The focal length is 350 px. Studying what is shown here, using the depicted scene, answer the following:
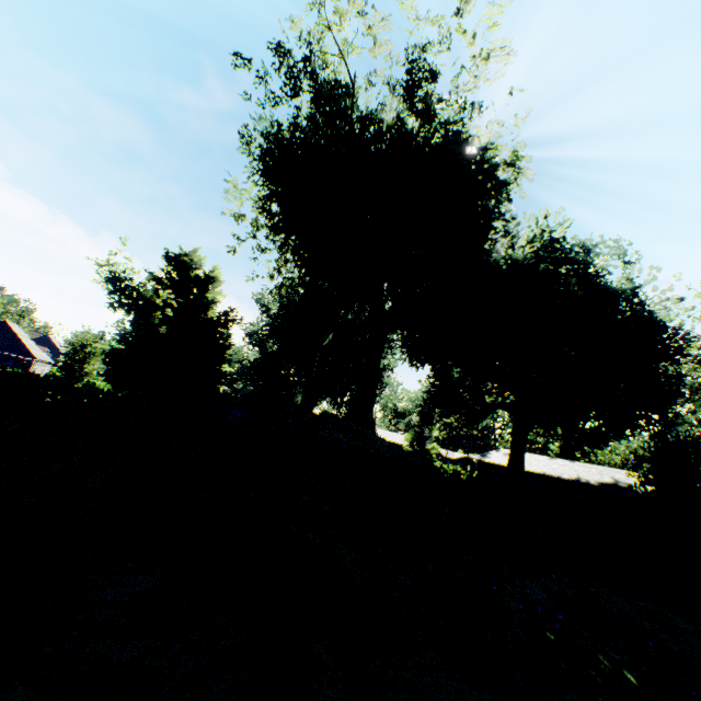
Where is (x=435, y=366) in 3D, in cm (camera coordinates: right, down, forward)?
(1051, 197, 4341)

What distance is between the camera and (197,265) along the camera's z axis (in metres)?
52.4

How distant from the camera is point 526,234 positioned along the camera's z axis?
28.8m

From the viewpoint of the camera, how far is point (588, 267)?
83.8 feet

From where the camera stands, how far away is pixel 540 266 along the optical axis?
29.4m

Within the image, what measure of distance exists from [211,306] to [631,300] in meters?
51.9

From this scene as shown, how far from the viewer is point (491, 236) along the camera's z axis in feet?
95.5

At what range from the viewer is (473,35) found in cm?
1545

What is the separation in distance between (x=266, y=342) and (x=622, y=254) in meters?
51.5

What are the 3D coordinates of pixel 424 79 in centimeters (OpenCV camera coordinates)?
(328, -1203, 1555)

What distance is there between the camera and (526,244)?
28562mm

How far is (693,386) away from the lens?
31.9m

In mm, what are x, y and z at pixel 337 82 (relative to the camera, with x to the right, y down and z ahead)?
(-608, -12929, 16922)

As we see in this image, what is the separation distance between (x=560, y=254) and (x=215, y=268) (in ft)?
152

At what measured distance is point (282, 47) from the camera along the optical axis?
1548 centimetres
